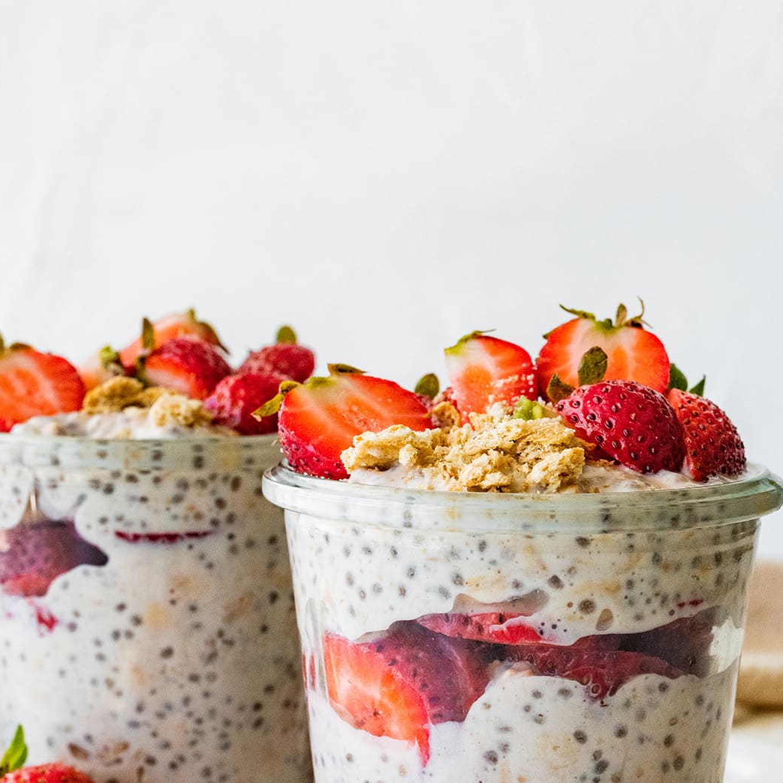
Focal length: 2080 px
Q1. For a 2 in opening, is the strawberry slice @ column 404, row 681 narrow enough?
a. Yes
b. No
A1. a.

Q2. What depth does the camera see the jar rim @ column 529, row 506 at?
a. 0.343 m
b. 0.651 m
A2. a.

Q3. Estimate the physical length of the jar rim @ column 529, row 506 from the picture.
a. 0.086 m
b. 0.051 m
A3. a.

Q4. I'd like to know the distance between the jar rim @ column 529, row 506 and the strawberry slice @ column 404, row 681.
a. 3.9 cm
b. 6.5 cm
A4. a.

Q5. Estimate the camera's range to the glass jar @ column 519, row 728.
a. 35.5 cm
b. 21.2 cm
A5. a.

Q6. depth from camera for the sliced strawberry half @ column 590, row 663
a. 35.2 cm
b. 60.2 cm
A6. a.

